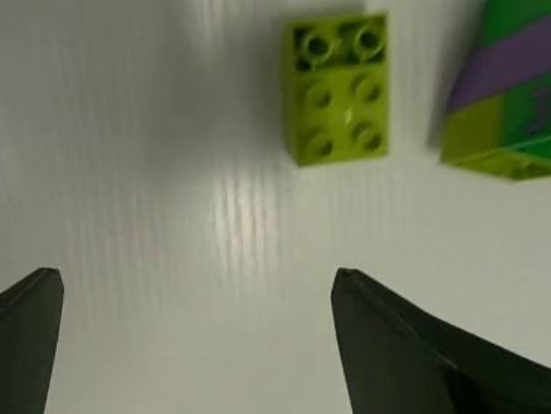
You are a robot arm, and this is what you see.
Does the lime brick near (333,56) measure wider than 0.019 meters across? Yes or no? yes
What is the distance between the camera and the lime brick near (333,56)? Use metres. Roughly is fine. 0.19 meters
